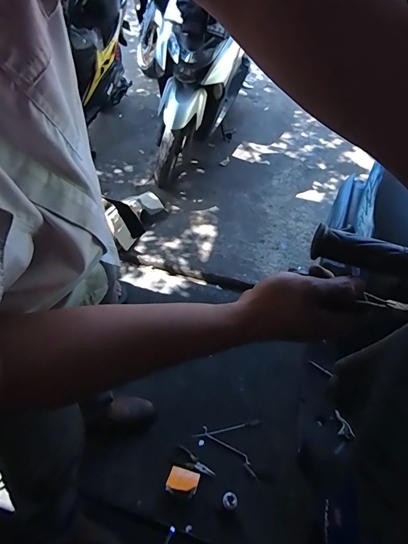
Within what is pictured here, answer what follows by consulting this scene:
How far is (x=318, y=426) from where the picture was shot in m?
0.980

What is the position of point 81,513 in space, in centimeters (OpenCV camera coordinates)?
(-34.6, 68.3, 95.8)

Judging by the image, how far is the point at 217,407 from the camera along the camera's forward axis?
127.4 centimetres

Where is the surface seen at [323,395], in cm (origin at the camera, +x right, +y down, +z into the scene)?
(35.8, 36.9, 101.3)

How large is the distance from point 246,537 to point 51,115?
1.214m

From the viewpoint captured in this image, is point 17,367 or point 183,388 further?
point 183,388

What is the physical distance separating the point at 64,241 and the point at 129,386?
113.3cm

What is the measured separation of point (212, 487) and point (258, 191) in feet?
5.452

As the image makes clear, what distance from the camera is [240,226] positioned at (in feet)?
6.456

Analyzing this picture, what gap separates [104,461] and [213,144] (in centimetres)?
215.6

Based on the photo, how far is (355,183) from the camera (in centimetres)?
149.4

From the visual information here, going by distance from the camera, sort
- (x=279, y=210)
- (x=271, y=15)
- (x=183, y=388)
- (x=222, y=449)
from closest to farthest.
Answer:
(x=271, y=15) → (x=222, y=449) → (x=183, y=388) → (x=279, y=210)

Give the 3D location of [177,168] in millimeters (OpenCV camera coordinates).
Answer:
(-180, -705, 2302)

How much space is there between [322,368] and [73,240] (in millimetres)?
939

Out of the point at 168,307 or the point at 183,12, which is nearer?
the point at 168,307

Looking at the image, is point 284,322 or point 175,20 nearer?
point 284,322

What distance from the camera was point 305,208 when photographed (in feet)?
6.870

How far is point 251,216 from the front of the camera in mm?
2054

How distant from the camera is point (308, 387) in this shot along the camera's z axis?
3.431 ft

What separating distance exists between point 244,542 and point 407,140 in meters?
1.185

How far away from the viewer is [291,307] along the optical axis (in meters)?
0.305

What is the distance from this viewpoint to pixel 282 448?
1.141 meters

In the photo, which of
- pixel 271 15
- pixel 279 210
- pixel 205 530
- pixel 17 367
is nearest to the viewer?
pixel 271 15
